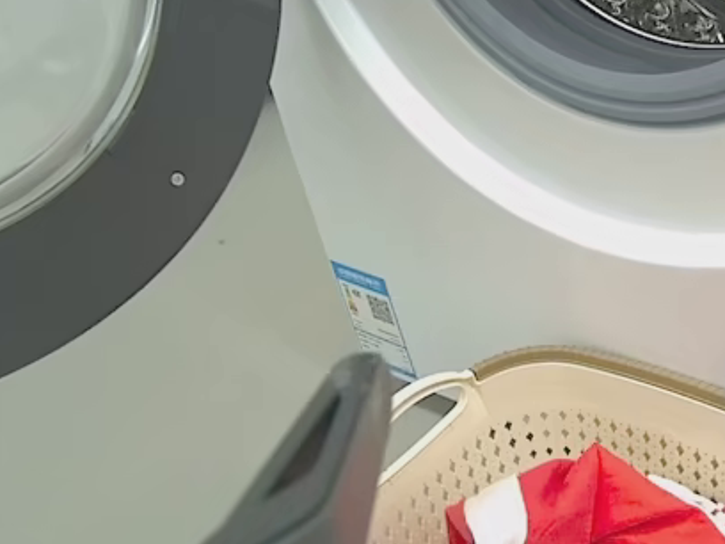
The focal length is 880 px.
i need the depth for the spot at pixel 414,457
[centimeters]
54.9 cm
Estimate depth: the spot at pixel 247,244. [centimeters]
118.1 cm
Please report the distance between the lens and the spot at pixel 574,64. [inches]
19.2 in
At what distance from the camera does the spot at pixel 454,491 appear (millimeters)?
561 mm
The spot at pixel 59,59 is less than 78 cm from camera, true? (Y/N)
Y
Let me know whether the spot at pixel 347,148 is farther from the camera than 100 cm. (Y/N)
N
